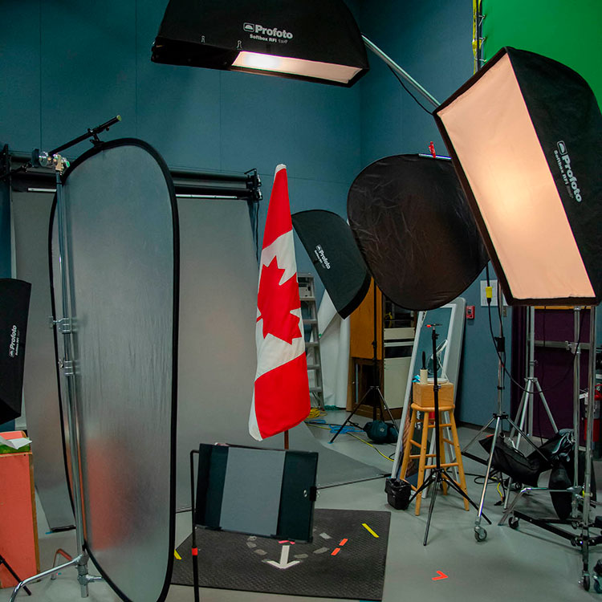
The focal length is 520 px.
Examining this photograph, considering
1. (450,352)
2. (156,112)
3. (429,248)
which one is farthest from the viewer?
(156,112)

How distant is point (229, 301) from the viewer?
408 cm

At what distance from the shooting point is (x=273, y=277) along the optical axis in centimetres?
284

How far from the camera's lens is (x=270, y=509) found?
2049mm

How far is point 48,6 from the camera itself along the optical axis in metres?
5.00

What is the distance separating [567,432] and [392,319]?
279 cm

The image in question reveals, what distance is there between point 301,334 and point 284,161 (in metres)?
3.81

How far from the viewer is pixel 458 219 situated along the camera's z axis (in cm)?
174

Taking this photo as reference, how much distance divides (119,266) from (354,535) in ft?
6.79

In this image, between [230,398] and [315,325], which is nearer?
[230,398]

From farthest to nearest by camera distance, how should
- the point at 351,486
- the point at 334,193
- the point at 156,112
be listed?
the point at 334,193, the point at 156,112, the point at 351,486

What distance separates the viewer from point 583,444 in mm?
3502

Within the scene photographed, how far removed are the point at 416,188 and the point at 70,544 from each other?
2453 mm

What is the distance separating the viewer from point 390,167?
5.80ft

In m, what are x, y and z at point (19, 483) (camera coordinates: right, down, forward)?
(-1.22, 0.79, 2.28)

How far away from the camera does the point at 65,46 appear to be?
16.6ft

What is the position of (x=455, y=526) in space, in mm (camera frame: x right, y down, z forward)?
(852, 1241, 2893)

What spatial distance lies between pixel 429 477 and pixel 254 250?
233 centimetres

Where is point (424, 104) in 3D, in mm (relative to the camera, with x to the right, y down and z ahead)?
(1322, -2107, 5633)

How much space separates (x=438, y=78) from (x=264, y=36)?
4192 mm

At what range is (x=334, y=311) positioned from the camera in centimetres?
590

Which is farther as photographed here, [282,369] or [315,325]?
[315,325]

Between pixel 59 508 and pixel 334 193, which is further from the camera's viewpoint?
pixel 334 193
